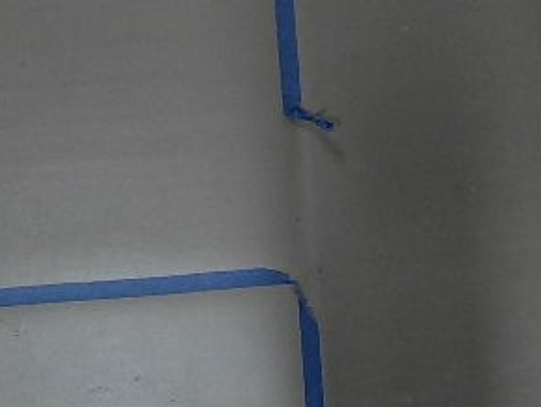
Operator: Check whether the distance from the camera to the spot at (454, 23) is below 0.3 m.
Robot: No
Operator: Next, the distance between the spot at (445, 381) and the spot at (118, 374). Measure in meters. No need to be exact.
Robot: Roughly 0.18 m
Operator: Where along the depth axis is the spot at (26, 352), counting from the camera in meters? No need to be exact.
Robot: Roughly 0.47 m
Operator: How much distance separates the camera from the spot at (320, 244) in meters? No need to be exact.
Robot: Roughly 0.46 m
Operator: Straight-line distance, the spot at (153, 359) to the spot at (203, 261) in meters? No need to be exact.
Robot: Roughly 0.06 m
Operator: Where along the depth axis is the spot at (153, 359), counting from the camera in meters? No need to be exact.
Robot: Roughly 0.47 m
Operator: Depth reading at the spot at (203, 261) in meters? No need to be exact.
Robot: Roughly 0.46 m
